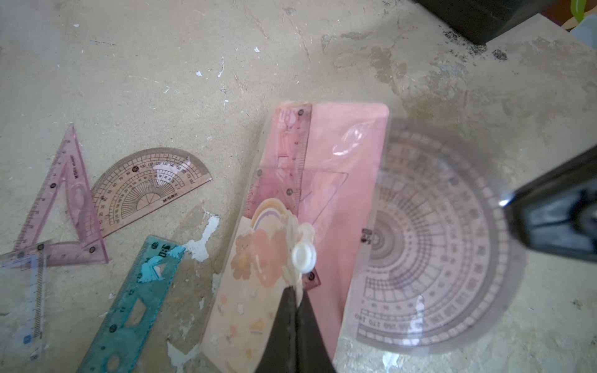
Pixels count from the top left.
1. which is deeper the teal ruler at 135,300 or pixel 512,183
Pixel 512,183
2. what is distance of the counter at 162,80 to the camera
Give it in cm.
Around 22 centimetres
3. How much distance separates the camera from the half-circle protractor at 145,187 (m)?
Around 0.17 metres
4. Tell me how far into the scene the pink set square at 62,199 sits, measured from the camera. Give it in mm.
Around 163 millimetres
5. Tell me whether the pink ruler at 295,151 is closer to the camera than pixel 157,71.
Yes
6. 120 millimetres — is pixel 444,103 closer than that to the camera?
No
